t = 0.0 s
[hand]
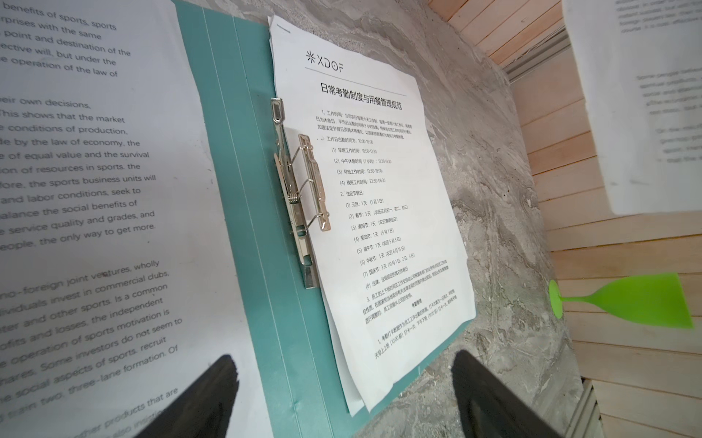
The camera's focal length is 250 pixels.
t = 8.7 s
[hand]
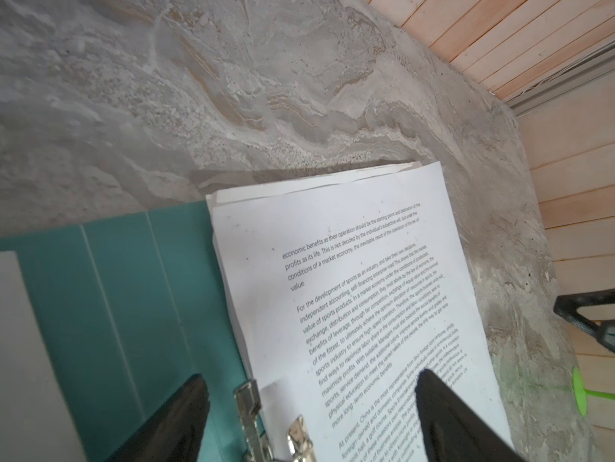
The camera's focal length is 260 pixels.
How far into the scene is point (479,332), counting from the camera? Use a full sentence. The distance between the camera and point (479,332) comes out to 257 mm.
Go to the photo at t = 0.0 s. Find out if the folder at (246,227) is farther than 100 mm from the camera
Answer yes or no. Yes
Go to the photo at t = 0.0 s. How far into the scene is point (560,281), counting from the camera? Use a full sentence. Relative to the camera, point (560,281) sits at a depth of 592 mm.
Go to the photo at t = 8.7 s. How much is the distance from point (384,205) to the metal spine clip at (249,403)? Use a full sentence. Going straight from point (384,205) to the metal spine clip at (249,403) covers 155 mm.
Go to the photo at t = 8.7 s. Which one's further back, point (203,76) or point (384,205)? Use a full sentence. Checking point (203,76) against point (384,205), the farther from the camera turns out to be point (384,205).
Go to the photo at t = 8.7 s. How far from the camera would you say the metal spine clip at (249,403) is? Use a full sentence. The camera sees the metal spine clip at (249,403) at a depth of 114 mm.
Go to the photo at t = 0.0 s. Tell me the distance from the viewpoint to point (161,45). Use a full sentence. The z-distance from the camera to point (161,45) is 157 mm.
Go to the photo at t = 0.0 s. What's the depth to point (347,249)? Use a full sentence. Point (347,249) is at a depth of 210 mm.
